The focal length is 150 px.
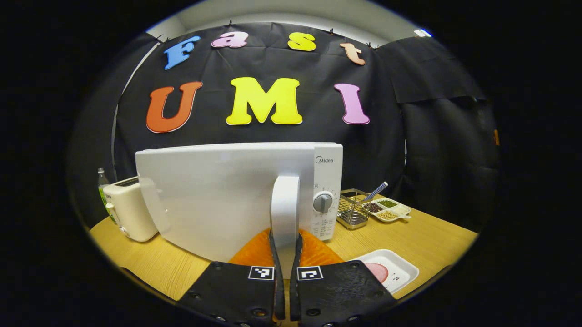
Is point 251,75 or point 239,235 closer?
point 239,235

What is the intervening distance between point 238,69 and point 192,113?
1.167 feet

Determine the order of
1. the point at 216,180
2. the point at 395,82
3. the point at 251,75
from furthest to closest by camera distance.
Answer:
the point at 395,82, the point at 251,75, the point at 216,180

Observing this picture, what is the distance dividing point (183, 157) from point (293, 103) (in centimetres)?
64.6

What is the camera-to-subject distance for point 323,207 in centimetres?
25.1

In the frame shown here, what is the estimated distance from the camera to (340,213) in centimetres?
40.0

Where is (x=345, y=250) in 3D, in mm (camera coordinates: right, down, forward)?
(125, 214, 255)

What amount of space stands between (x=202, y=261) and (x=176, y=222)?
128mm

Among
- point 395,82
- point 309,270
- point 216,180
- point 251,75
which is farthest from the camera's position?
point 395,82

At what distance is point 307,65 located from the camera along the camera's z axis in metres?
0.657

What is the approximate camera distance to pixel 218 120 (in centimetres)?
58.4

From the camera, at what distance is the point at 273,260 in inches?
3.14

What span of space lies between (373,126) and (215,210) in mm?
922

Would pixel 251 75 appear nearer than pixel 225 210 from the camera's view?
No

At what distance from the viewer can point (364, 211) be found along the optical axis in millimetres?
372

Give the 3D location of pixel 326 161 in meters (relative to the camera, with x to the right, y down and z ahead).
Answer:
(0.064, -0.008, 0.248)

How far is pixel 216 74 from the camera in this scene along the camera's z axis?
545 millimetres

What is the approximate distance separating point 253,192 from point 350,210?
0.346m

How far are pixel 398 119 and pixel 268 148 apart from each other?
110.4cm

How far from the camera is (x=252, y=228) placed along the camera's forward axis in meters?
0.152

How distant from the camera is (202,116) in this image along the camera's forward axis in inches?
21.89

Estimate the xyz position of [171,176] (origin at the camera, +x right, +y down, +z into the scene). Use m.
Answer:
(-0.149, 0.016, 0.138)
